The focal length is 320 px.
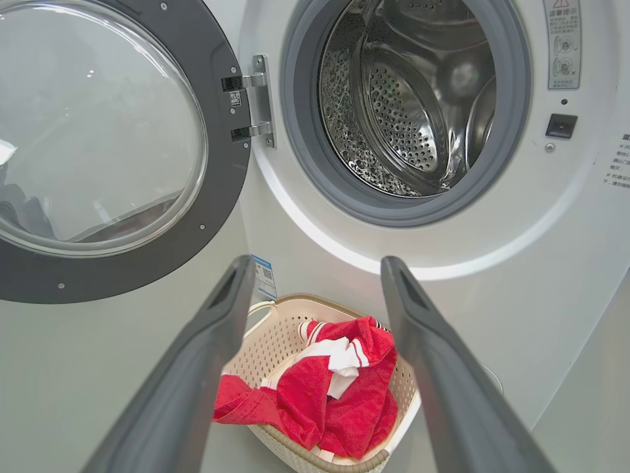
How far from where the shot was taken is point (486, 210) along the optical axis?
1.266ft

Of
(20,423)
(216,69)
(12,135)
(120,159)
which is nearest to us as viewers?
(12,135)

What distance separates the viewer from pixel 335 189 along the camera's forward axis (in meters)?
0.511

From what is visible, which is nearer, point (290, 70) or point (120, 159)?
point (120, 159)

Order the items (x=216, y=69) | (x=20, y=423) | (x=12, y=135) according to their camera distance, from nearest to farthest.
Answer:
(x=12, y=135), (x=216, y=69), (x=20, y=423)

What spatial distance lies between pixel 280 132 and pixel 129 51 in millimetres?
233

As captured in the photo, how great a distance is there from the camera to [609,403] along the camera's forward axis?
1.755 feet

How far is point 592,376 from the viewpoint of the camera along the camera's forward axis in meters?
0.582

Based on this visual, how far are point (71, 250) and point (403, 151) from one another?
0.697 m

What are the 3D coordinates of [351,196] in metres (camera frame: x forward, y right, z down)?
(0.505, 0.054, -0.063)

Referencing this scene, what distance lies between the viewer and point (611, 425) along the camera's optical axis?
19.81 inches

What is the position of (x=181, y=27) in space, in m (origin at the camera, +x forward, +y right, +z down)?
(0.398, -0.163, -0.253)

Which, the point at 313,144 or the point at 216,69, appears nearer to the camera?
the point at 216,69

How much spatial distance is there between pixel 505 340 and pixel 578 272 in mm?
134

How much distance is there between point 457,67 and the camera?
651 millimetres

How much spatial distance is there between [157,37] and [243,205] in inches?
12.12

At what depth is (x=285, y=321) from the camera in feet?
1.934

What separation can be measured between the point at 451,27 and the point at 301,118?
35.7 cm

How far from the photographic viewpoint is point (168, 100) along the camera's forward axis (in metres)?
0.397

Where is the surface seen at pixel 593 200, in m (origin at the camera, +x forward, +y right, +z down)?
(0.304, 0.259, -0.033)

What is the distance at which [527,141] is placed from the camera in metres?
0.333

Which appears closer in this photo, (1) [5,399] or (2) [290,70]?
(2) [290,70]

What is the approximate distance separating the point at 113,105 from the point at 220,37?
17.5cm
